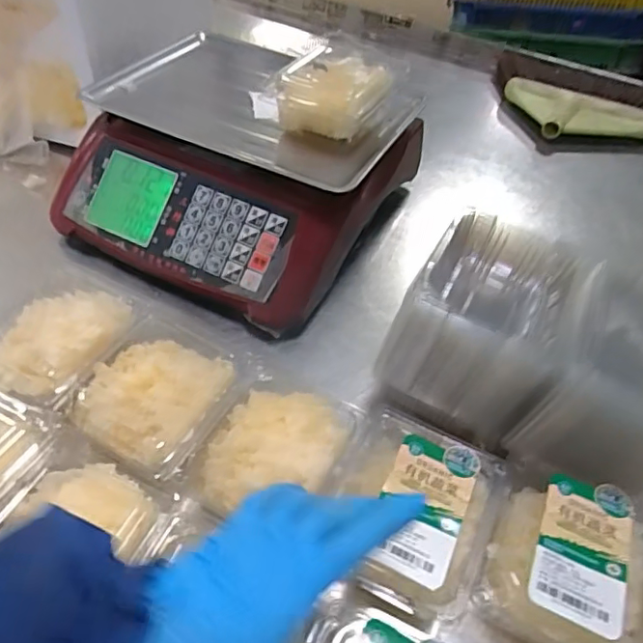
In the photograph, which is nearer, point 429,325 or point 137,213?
point 429,325

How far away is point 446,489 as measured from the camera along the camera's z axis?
1.376 ft

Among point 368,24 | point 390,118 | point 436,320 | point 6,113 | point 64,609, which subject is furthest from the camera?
point 368,24

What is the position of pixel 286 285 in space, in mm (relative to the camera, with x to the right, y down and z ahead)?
(-34, -35, 553)

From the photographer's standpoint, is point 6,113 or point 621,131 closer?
point 6,113

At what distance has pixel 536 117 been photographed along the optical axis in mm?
951

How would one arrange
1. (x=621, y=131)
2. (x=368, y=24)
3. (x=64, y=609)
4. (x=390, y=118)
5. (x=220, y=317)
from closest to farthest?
(x=64, y=609) → (x=220, y=317) → (x=390, y=118) → (x=621, y=131) → (x=368, y=24)

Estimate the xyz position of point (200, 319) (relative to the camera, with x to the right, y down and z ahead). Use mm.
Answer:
(-122, -2, 576)

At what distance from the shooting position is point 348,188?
536 mm

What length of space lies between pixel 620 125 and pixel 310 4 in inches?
25.88

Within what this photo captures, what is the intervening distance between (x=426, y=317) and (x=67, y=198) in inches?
16.96

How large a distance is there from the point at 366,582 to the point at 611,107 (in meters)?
0.909

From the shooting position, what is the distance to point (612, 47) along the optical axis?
1778mm

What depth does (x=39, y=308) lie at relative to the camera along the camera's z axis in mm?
518

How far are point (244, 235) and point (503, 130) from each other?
57.1cm

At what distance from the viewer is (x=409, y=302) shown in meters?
0.422

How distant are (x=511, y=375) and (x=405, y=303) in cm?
9.3

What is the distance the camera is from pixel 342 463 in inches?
17.30

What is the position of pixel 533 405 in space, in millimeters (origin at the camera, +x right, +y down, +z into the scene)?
(162, 65, 437)

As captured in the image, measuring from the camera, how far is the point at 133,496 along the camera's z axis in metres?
0.399

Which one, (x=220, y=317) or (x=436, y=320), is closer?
(x=436, y=320)

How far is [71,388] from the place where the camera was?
456 millimetres

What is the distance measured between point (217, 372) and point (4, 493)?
17.7cm
